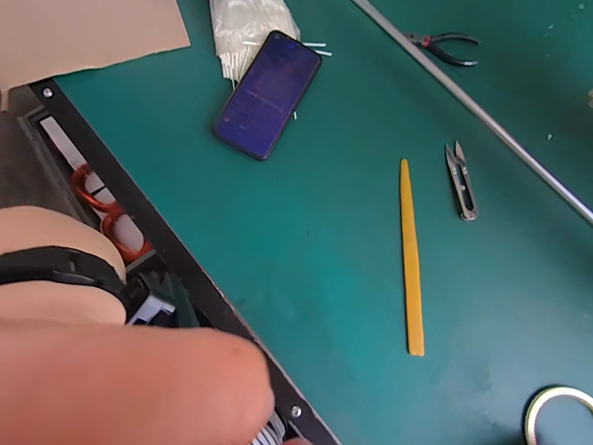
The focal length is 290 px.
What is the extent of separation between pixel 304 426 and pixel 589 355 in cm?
33.2

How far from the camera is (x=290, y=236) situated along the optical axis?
35.1cm

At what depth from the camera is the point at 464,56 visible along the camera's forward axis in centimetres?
40.4

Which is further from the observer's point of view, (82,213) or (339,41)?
(82,213)

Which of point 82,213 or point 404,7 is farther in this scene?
point 82,213

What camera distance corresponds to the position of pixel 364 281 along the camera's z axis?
1.100 ft

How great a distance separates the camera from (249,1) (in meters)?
0.384

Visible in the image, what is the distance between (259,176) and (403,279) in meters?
0.212

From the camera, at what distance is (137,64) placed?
0.394 m

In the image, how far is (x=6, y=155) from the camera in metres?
1.292

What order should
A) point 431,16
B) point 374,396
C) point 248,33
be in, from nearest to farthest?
point 374,396, point 248,33, point 431,16

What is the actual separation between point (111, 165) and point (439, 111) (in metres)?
0.429

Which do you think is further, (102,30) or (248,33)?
(102,30)

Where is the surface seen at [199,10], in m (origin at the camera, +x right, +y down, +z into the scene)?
(-0.135, -0.295, 0.405)

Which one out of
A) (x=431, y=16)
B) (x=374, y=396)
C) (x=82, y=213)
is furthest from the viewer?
(x=82, y=213)

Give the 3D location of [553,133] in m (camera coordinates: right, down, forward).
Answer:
(0.336, -0.116, 0.380)

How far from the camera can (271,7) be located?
0.396m

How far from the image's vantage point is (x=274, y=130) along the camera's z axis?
1.203ft

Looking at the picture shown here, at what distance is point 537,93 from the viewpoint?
380mm

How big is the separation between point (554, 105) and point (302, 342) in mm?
432

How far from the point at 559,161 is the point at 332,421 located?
0.430 metres

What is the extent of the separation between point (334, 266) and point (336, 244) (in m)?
0.026

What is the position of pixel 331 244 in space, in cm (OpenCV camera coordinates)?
(4.2, 2.7, 34.7)
